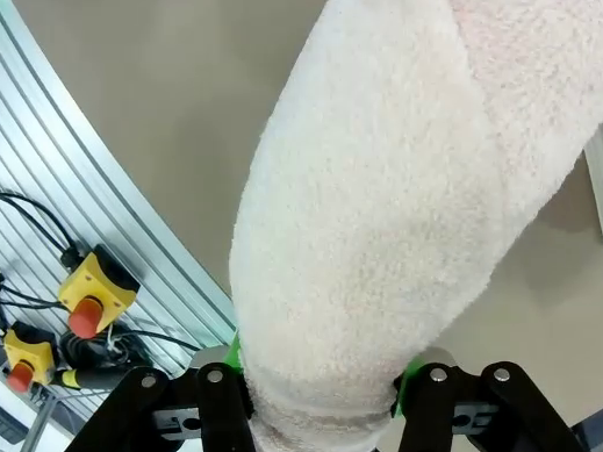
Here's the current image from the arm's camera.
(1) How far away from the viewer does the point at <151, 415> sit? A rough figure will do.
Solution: 4 in
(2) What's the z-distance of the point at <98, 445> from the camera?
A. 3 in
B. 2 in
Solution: A
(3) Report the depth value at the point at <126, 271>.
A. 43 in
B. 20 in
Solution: B
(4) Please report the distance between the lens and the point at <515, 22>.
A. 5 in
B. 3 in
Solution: B
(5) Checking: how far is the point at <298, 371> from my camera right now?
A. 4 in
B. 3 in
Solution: A
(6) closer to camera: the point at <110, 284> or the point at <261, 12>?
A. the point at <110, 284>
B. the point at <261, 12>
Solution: B
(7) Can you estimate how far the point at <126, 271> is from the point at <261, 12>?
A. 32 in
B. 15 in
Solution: B
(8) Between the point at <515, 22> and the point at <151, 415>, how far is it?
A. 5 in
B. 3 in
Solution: A
